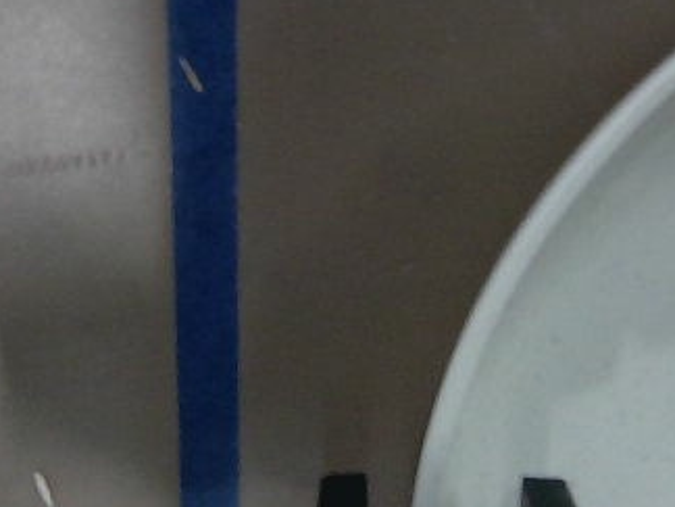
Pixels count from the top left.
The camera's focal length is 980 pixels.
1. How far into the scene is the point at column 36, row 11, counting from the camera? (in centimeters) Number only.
14.8
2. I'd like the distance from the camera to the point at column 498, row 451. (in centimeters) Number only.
17.9
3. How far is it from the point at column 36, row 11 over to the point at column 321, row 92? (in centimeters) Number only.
4.6
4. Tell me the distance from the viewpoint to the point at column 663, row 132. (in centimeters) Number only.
16.2
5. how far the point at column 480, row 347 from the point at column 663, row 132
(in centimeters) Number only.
4.8
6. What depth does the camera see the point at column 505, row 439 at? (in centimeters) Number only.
17.9
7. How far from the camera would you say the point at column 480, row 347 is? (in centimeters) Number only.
17.1
